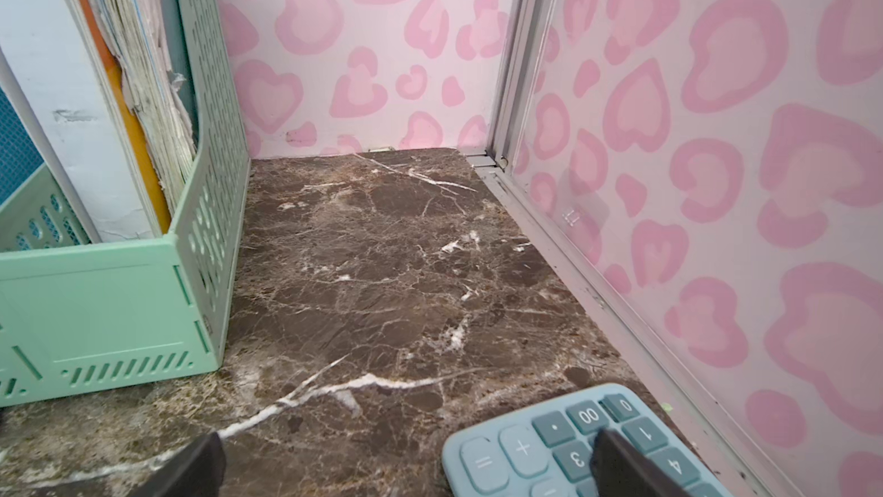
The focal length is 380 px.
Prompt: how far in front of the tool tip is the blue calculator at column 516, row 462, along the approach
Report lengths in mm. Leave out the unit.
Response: 56

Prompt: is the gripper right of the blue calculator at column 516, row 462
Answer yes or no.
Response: no

